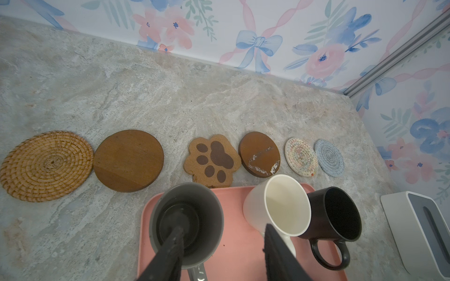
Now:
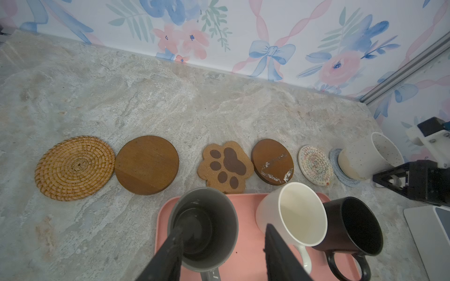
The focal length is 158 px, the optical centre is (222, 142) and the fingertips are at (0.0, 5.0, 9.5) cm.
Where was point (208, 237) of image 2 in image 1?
[196, 231]
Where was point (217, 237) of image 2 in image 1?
[203, 231]
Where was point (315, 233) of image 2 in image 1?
[299, 223]
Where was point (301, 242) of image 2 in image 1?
[286, 233]
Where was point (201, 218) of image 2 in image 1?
[188, 213]
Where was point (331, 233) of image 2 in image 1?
[314, 222]
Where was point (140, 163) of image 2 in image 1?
[121, 159]
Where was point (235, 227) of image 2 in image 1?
[220, 221]
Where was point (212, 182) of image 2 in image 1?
[199, 176]
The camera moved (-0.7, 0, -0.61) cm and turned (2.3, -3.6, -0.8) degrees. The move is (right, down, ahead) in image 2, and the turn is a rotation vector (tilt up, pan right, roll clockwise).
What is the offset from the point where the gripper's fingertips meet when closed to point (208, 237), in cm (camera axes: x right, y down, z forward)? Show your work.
Same point in image 1: (196, 231)
Lens distortion: small
With the camera's turn undone = (196, 231) rotated by (-2.3, 3.6, 0.8) degrees = (204, 238)
Shift in x = 204 - 208 = -4 px, too small to triangulate
Depth by eye: about 26.6 cm
Right of the camera: about -2.2 cm
Down from the camera: about 14.9 cm
Offset = (right, down, depth) - fingertips = (-2.2, 14.9, 26.6) - (0.0, 5.0, 9.5) = (-2.2, 9.9, 17.1) cm
Between the fingers? no
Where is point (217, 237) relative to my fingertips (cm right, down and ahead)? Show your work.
Same point in image 1: (203, 231)
Lens distortion: small
With the camera's turn undone = (203, 231) rotated by (-2.3, 3.6, 0.8) degrees = (211, 239)
Shift in x = 211 - 217 = -6 px, too small to triangulate
Depth by eye: about 23.5 cm
Right of the camera: about -0.6 cm
Down from the camera: about 13.2 cm
Offset = (right, down, depth) - fingertips = (-0.6, 13.2, 23.5) - (0.0, 5.0, 9.5) = (-0.6, 8.2, 14.0) cm
Between the fingers? no
